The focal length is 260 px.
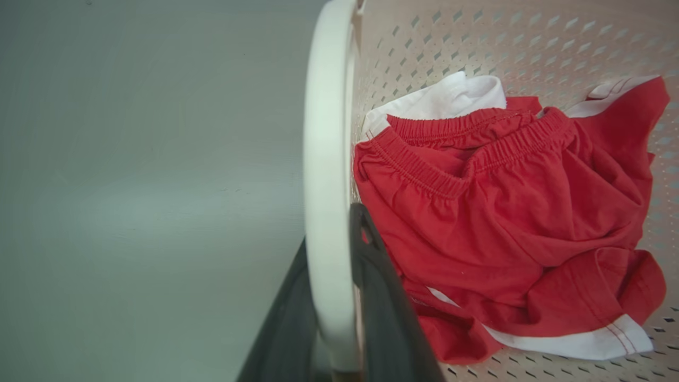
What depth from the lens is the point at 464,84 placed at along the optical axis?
0.191 m

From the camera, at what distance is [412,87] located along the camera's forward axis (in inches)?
7.67

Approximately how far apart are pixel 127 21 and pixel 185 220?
0.309 metres

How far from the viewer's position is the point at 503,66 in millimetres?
189

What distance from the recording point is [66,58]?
342 millimetres

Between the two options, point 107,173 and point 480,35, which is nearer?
point 480,35

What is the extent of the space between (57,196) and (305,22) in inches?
16.50

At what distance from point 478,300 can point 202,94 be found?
407mm

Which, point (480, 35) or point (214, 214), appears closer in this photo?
point (480, 35)

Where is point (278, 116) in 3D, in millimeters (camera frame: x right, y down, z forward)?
(-88, -124, 358)

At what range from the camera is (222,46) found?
0.359 metres

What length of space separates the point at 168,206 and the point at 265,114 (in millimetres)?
181

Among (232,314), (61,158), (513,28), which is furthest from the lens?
(61,158)

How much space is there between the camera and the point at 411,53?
17.0cm

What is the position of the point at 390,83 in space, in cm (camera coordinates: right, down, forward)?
(3.6, -8.7, 18.4)

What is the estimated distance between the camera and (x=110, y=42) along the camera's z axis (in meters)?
0.348

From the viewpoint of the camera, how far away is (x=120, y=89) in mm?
346
